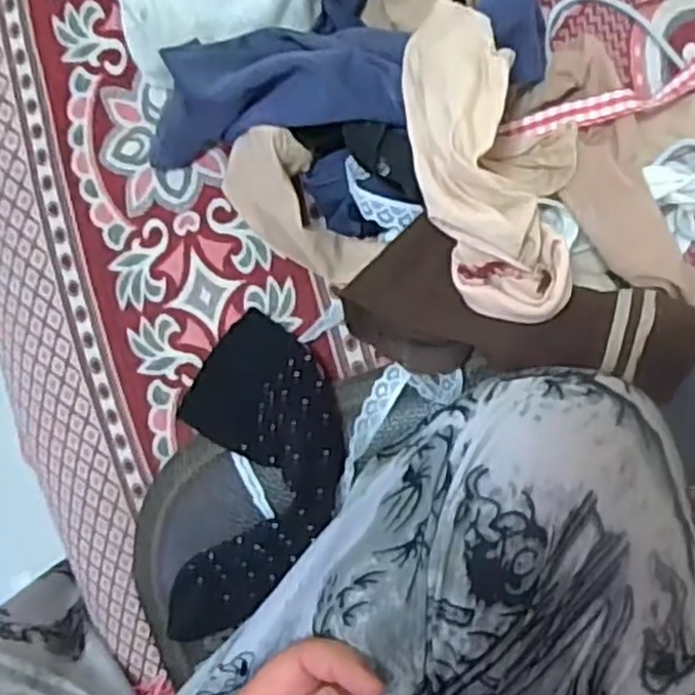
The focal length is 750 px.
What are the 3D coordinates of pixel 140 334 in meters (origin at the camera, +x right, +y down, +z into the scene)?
(-0.120, -0.003, 0.482)

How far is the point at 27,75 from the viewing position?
508mm

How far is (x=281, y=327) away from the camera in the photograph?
0.46 meters

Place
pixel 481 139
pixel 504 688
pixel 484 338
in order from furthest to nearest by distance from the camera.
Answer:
pixel 484 338 > pixel 481 139 > pixel 504 688

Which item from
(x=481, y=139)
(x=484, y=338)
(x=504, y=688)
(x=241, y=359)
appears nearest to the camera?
(x=504, y=688)

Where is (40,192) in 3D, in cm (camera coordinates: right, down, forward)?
(-17.7, -8.7, 49.8)

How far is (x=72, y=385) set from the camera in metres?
0.49

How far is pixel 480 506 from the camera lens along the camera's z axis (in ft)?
1.04

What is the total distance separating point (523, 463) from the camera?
1.009 feet

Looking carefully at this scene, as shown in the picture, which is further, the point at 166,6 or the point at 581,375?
the point at 166,6

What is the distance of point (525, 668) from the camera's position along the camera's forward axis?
30.3cm

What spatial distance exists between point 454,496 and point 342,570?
0.08 metres

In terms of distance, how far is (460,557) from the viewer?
31.7 cm

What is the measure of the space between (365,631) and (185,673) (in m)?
0.18

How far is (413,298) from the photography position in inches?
15.22

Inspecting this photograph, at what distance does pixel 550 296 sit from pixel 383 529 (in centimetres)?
13.4

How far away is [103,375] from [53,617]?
0.18m

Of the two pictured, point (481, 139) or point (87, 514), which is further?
point (87, 514)

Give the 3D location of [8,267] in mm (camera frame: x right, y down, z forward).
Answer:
(-201, -44, 506)

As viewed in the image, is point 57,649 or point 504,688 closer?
point 504,688

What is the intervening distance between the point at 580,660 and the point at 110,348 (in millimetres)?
331

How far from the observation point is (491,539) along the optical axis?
310 mm

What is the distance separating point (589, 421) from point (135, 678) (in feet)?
1.14
